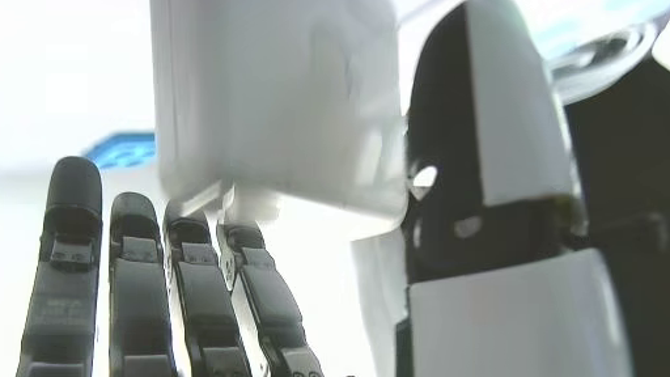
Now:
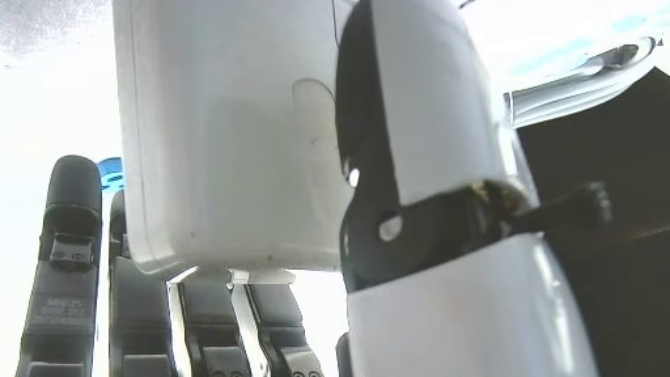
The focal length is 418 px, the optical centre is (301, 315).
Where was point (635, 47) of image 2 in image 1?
[624, 40]
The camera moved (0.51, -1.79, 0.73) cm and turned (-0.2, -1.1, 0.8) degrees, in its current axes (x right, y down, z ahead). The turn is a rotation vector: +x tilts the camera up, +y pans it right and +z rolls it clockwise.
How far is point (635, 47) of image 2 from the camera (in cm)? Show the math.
In image 1: (624, 40)
Lens distortion: too large to triangulate
Depth ≈ 27.2 cm
